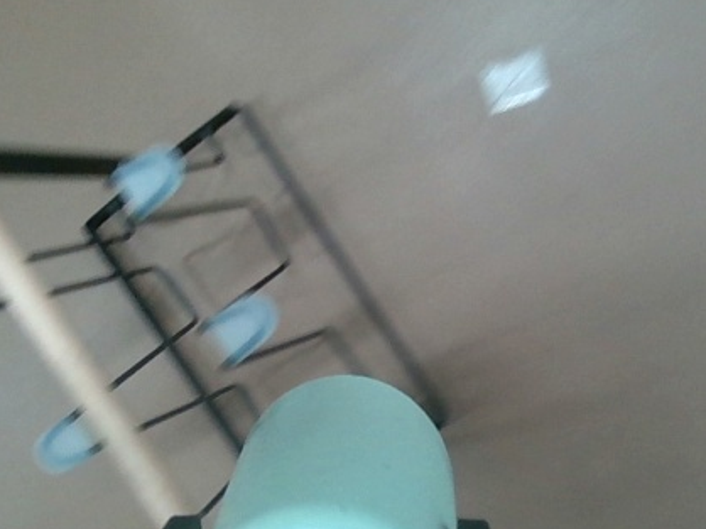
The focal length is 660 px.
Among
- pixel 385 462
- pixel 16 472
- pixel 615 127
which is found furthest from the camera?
pixel 16 472

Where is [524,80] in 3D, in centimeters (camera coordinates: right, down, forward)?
(9.3, -9.9, 35.8)

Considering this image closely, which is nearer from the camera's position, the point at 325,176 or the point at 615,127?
the point at 615,127

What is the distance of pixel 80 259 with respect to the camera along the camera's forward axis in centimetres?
43.9

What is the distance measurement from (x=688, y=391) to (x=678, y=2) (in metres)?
0.21

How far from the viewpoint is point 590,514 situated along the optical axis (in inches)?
14.89

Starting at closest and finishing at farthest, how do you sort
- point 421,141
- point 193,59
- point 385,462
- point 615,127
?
1. point 385,462
2. point 615,127
3. point 421,141
4. point 193,59

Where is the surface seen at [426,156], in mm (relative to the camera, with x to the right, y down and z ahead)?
(42, -61, 376)

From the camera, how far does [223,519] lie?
0.14 m

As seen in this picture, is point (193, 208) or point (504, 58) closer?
point (504, 58)

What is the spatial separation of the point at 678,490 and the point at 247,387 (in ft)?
0.88

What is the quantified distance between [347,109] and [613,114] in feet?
0.48

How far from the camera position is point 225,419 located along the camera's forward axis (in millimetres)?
430

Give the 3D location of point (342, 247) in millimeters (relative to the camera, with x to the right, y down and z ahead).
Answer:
(-6, -10, 395)

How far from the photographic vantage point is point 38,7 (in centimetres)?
42.0

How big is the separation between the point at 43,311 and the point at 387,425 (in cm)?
13.3

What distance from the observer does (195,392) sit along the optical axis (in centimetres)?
43.3

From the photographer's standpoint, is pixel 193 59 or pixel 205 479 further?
pixel 205 479

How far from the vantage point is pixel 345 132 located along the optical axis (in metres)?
0.39

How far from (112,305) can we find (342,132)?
192 mm

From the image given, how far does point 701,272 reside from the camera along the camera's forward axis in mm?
347

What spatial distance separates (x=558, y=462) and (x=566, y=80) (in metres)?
0.22

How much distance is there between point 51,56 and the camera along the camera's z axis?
0.42 meters
